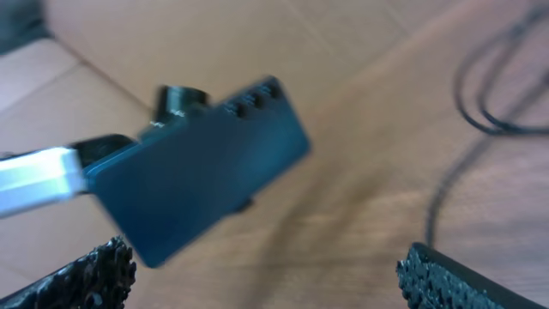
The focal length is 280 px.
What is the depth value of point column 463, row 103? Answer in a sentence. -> It's about 324mm away.
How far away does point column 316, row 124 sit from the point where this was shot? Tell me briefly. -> Maybe 635mm.
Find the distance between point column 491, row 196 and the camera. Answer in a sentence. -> That's 239mm.
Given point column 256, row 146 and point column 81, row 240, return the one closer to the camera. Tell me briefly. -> point column 256, row 146
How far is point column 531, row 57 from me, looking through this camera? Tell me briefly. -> Somewhere near 289mm.
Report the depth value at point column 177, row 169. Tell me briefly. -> Approximately 187mm.
